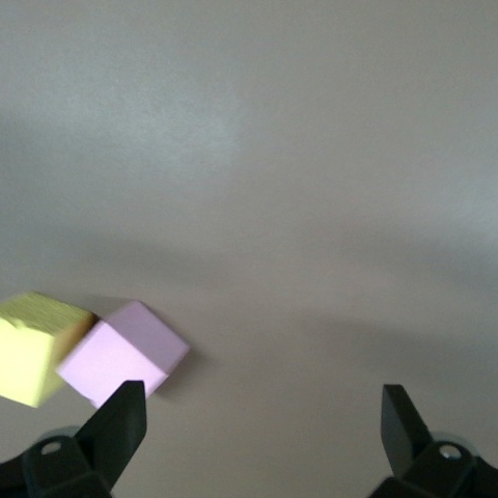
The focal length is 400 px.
> If the wrist camera rolled 180 degrees about its lens axis, on which side of the pink cube @ (122, 353) would the yellow cube @ (17, 348) appear, left or right?
Right
> Should the camera swing left or right to bring the pink cube @ (122, 353) toward the centre of the view?
Left
